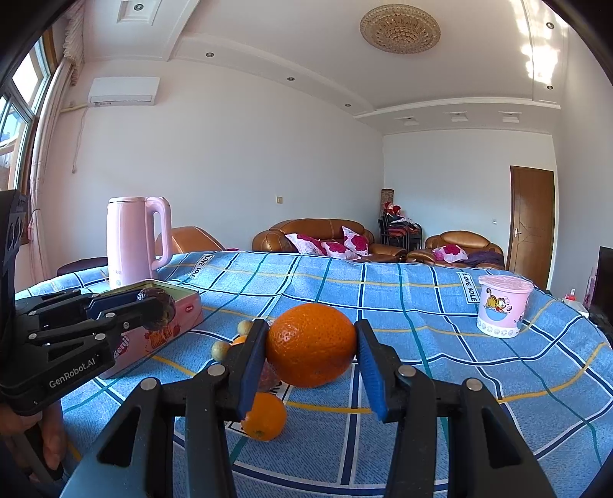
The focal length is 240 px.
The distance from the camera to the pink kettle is 42.0 cm.
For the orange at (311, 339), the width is 4.1 cm.
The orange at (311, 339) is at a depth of 9.9 cm.
